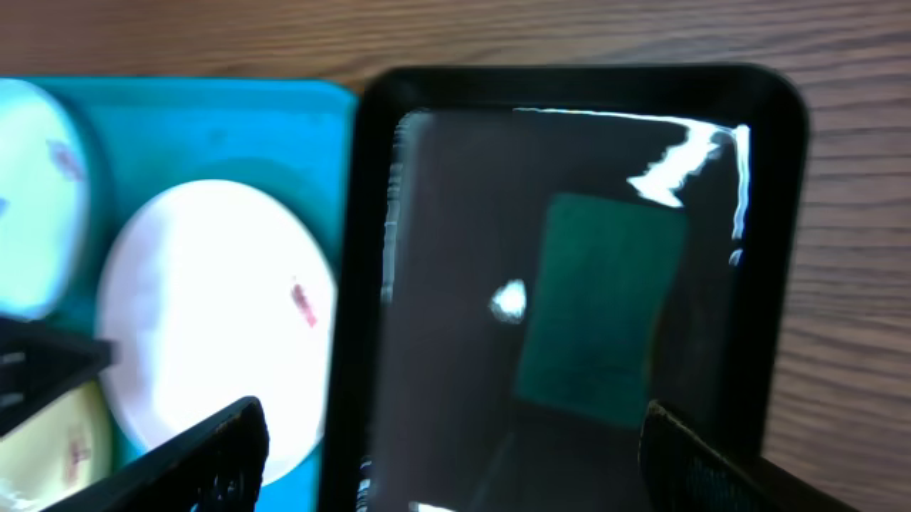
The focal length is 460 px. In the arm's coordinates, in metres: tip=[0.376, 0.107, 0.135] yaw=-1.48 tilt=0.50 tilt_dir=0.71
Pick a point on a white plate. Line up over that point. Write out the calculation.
White plate: pixel (217, 296)
Where the gripper would land: (537, 321)
Offset right in the picture ≈ -0.205 m
Offset up in the picture ≈ 0.002 m
Picture right, in the arm's axes = (cos(yaw), sin(yaw)) = (cos(-1.48), sin(-1.48)) = (0.091, -0.996)
Picture up, in the arm's axes = (-sin(yaw), cos(yaw)) = (0.996, 0.091)
Move = offset right · picture right + offset up · picture up = -0.205 · (0.091, -0.996) + 0.002 · (0.996, 0.091) = (-0.017, 0.204) m
Goal = tip + move = (0.376, 0.107) + (-0.017, 0.204) = (0.359, 0.311) m
Length of the move = √((-0.017)² + 0.204²) = 0.205 m
Lined up to begin with (within 0.02 m)? 0.205 ≥ 0.02, so no
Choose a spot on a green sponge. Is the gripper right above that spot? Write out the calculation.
Green sponge: pixel (599, 381)
Where the gripper would land: (537, 321)
Offset right in the picture ≈ 0.029 m
Offset up in the picture ≈ -0.026 m
Picture right, in the arm's axes = (cos(yaw), sin(yaw)) = (cos(-1.48), sin(-1.48)) = (0.091, -0.996)
Picture up, in the arm's axes = (-sin(yaw), cos(yaw)) = (0.996, 0.091)
Move = offset right · picture right + offset up · picture up = 0.029 · (0.091, -0.996) + (-0.026) · (0.996, 0.091) = (-0.023, -0.031) m
Goal = tip + move = (0.376, 0.107) + (-0.023, -0.031) = (0.353, 0.076) m
Length of the move = √((-0.023)² + (-0.031)²) = 0.039 m
Lined up (within 0.02 m)? 0.039 ≥ 0.02, so no
